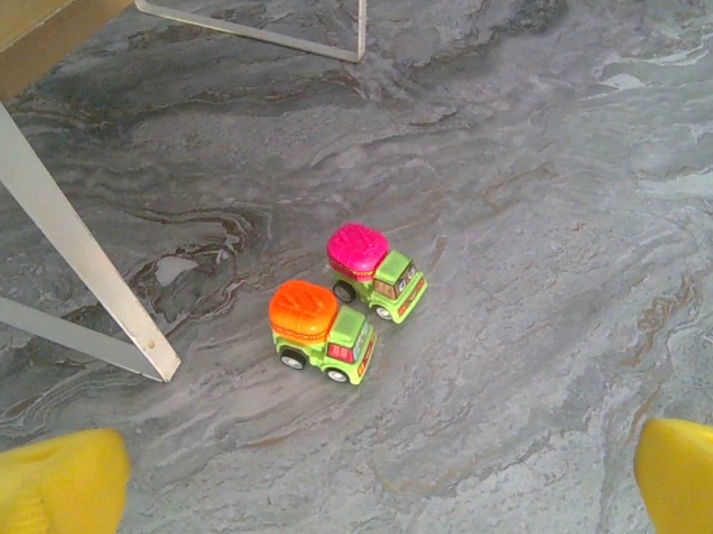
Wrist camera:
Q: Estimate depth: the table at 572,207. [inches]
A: The depth is 12.5 inches.
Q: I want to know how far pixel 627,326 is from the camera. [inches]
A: The camera is 10.5 inches from pixel 627,326.
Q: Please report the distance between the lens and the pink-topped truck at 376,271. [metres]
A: Its depth is about 0.251 metres.
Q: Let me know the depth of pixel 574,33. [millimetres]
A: Roughly 435 millimetres from the viewpoint.
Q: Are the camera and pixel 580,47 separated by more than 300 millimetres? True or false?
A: True
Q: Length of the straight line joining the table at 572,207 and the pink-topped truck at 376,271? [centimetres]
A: approx 14.7 centimetres
